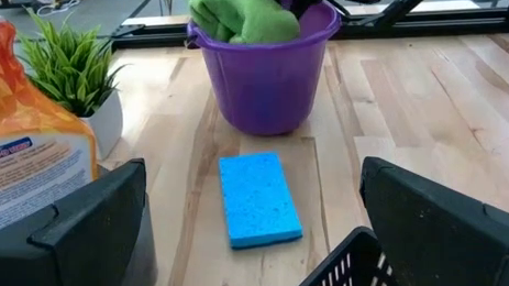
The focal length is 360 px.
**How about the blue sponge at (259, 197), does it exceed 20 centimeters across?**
no

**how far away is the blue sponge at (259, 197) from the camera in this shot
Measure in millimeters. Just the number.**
332

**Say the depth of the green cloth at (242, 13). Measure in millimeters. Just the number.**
365

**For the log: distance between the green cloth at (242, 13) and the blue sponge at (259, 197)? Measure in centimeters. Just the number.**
18.4

